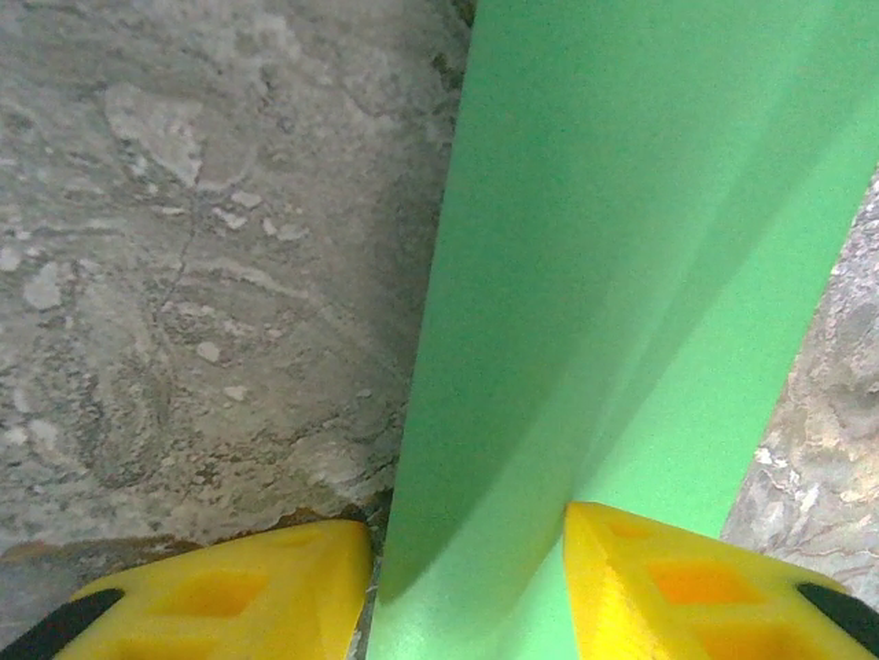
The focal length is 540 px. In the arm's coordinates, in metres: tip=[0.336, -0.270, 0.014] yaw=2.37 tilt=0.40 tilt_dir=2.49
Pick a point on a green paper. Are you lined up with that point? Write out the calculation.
Green paper: pixel (618, 275)
Going straight down, the gripper lands at: (453, 533)
Offset right in the picture ≈ 0.027 m
Offset up in the picture ≈ 0.043 m
Picture right, in the arm's axes = (cos(yaw), sin(yaw)) = (cos(2.37), sin(2.37)) = (-0.717, 0.697)
Picture up, in the arm's axes = (-sin(yaw), cos(yaw)) = (-0.697, -0.717)
Move = offset right × picture right + offset up × picture up = 0.027 × (-0.717, 0.697) + 0.043 × (-0.697, -0.717) = (-0.049, -0.012) m
New position = tip + move = (0.336, -0.270) + (-0.049, -0.012) = (0.287, -0.282) m
Distance to move = √((-0.049)² + (-0.012)²) = 0.050 m
Lined up (within 0.02 m)? 0.050 ≥ 0.02, so no
